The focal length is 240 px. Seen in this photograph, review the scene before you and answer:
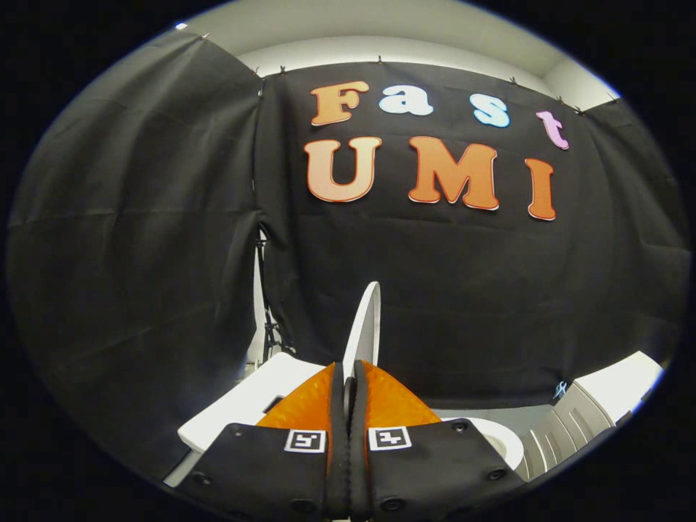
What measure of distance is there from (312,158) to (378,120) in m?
0.37

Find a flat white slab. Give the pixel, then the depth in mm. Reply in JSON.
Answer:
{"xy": [243, 407], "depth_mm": 286}

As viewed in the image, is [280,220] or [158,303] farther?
[280,220]

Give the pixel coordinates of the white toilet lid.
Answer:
[366, 326]

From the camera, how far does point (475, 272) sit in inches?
34.45

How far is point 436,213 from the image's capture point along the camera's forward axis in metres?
0.89

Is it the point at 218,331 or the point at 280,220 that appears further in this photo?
the point at 280,220

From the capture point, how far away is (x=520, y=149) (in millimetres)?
742

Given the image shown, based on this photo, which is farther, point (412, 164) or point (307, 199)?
point (307, 199)

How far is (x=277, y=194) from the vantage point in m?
1.10

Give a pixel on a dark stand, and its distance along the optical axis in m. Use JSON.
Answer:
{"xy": [269, 330], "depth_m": 1.214}

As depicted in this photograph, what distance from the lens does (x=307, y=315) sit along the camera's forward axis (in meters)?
1.24

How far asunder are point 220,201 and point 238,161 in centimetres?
26.9

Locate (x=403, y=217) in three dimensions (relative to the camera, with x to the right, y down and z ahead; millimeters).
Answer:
(225, -203, 936)

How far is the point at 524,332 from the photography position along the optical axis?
2.739ft

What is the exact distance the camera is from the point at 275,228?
1.14 m

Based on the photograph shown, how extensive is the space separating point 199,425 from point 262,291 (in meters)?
1.01

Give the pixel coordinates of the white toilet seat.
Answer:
[499, 439]

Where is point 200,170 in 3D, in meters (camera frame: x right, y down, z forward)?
(-0.561, -0.403, 0.719)

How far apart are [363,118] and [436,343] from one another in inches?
48.61

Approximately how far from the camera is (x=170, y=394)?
51.0cm
